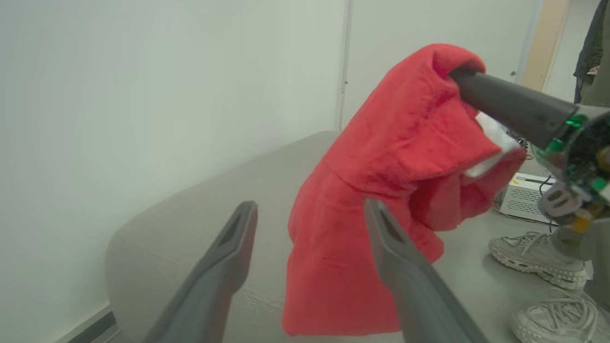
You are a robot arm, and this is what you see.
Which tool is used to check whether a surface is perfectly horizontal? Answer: A spirit level
How far would I have to move to get from the white box at 523,196 to the spot at 193,161 in a straight line? In meters, please. Answer: 1.423 m
What's the distance to the white box at 523,196 from the camera position? In meters, please. Answer: 1.192 m
I'd like to know the distance between the spot at 500,298 and the spot at 262,297. In meters, please. Answer: 0.830 m
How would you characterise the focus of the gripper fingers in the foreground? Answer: The gripper fingers in the foreground appear somewhat blurred.
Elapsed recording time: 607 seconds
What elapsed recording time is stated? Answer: 607 seconds
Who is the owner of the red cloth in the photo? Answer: The photo does not reveal who owns the red cloth.
Need depth of the spot at 193,161 from the camera. In meters, please. Answer: 0.827 m
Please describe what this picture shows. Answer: A piece of red fabric hangs from a dark robotic arm or tool above a grey surface, with two dark gripper fingers in the foreground, a pale wall behind, and a pair of light-coloured shoes at the right.
